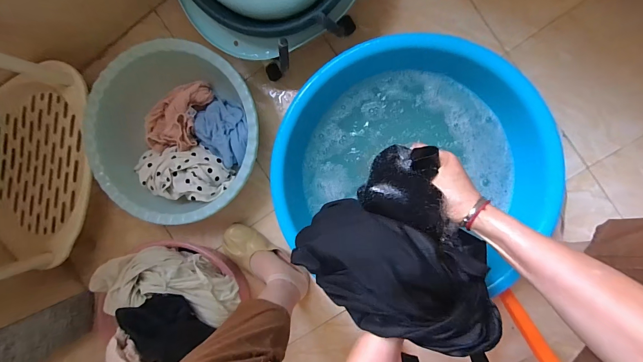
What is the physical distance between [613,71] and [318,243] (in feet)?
2.417

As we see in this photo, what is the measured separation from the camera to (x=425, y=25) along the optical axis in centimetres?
69.8

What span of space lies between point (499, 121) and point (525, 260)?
0.360 meters

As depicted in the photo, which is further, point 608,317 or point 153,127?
point 153,127

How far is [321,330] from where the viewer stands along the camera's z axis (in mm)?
795

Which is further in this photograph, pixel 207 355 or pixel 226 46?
pixel 226 46

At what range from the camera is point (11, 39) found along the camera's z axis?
675mm

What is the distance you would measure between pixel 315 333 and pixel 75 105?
79.0cm

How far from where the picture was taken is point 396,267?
1.085ft

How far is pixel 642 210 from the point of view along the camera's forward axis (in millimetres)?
655

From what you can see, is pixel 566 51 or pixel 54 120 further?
pixel 54 120

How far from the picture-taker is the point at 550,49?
664mm

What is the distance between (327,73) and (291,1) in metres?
0.136

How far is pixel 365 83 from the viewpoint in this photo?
63.6 cm

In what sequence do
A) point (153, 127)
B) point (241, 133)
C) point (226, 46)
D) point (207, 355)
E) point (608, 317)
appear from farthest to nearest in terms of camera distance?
1. point (153, 127)
2. point (241, 133)
3. point (226, 46)
4. point (207, 355)
5. point (608, 317)

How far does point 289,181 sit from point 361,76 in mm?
259

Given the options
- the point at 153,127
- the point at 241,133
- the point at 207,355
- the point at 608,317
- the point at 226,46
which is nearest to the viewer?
the point at 608,317

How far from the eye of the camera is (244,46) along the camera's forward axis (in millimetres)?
614

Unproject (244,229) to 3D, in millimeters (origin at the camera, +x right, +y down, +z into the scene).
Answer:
(-189, 120, 763)

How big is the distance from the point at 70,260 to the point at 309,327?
64.4 centimetres

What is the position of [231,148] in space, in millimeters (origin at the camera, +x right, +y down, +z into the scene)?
(-201, -72, 698)

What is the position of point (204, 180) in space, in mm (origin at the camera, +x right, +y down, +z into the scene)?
(-259, 0, 688)

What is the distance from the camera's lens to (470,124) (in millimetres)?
617
